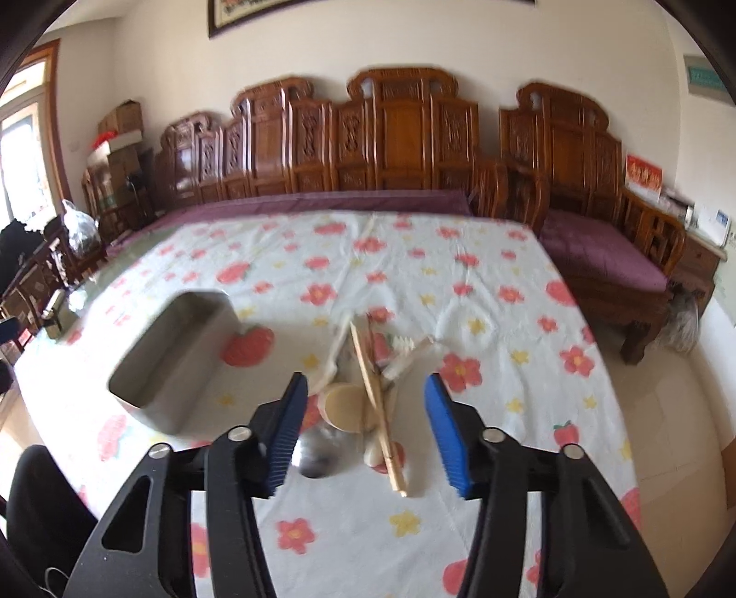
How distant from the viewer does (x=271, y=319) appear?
39.9 centimetres

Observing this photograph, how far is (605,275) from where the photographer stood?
2.091ft

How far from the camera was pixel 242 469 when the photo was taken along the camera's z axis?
0.063m

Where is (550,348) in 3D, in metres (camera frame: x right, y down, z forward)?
(0.244, 0.050, 0.316)

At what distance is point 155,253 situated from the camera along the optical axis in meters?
0.675

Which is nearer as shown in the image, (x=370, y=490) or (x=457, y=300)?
(x=370, y=490)

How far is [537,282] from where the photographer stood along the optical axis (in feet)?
1.418

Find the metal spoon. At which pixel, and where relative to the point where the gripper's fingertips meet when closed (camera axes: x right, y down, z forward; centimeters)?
[318, 452], offset (-4.7, 9.8, 11.2)

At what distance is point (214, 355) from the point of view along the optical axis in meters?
0.326

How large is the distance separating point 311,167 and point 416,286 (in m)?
1.127

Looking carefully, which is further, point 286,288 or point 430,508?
point 286,288

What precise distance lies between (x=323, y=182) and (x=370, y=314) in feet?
3.696

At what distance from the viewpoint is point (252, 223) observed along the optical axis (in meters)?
0.734

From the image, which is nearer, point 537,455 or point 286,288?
point 537,455

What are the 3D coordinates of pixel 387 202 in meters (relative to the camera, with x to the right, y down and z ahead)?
(0.087, -0.444, 1.108)

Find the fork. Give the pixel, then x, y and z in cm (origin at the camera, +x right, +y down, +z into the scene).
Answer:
(405, 351), at (4.6, 4.8, 33.0)

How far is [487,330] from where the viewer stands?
0.352m

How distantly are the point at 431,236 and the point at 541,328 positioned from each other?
31.5cm

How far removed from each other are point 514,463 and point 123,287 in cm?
83.1
